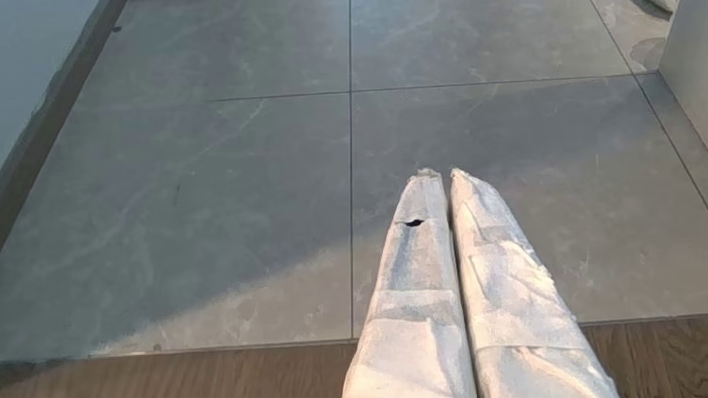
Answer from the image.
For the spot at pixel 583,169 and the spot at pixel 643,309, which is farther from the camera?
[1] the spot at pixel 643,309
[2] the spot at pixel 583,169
[2] the spot at pixel 583,169
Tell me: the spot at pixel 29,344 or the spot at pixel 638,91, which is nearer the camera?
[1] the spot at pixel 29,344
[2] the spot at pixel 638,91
[1] the spot at pixel 29,344
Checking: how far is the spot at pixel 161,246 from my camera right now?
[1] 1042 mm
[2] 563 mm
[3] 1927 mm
[1] 1042 mm
